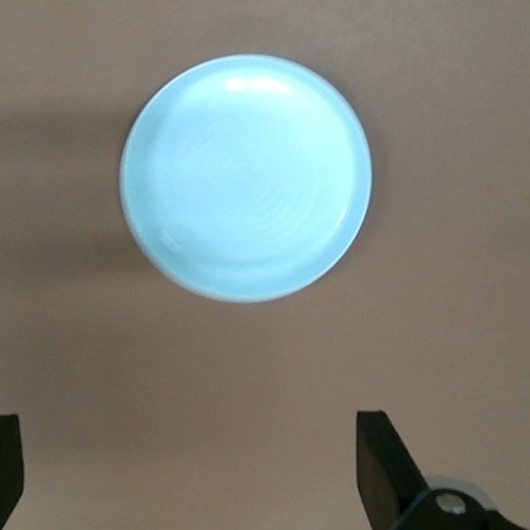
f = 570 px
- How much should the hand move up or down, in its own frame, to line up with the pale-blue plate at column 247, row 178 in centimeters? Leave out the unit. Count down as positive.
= -5.7
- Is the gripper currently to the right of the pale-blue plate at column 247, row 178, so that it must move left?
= no
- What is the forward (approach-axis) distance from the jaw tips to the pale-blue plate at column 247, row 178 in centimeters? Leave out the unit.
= 27.7
